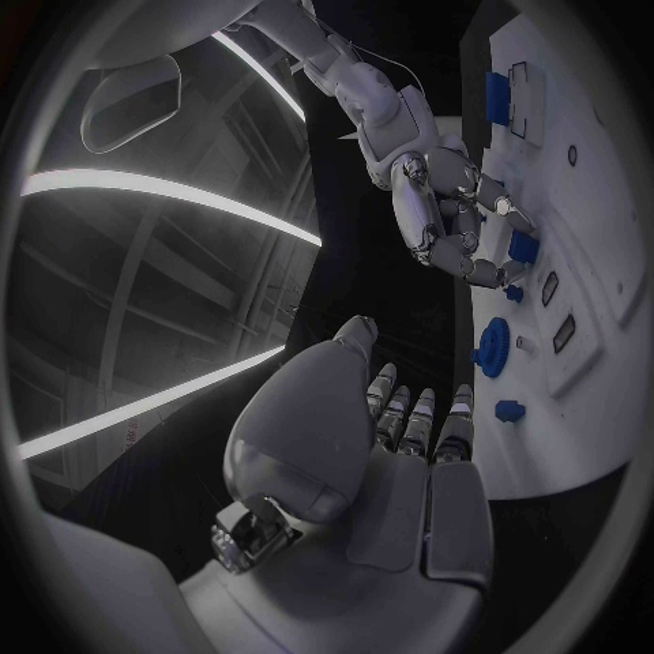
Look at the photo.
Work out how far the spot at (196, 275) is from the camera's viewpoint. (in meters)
1.62 m

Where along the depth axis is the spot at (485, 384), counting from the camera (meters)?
0.15 m

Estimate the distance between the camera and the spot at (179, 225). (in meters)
1.49 m

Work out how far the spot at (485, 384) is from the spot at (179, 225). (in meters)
2.40 m

